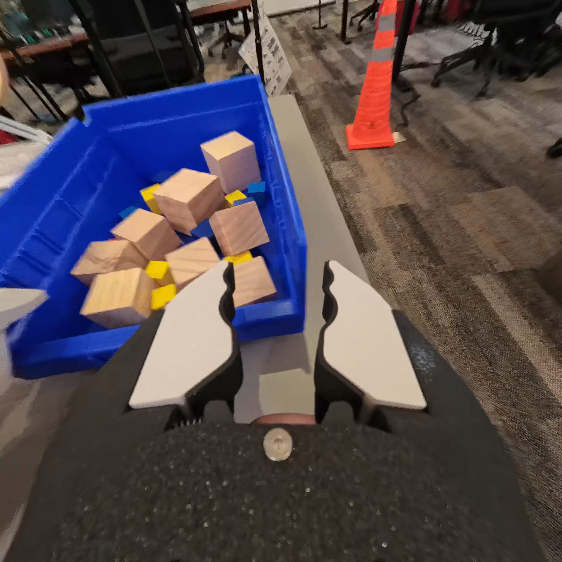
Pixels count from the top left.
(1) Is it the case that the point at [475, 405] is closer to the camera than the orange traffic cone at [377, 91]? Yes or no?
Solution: yes
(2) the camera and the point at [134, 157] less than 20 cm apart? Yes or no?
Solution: no
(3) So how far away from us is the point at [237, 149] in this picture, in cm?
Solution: ~27.7 cm
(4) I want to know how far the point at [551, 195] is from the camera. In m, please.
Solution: ~1.158 m
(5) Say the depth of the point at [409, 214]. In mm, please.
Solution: ~1206 mm
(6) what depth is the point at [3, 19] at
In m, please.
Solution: ~2.111 m
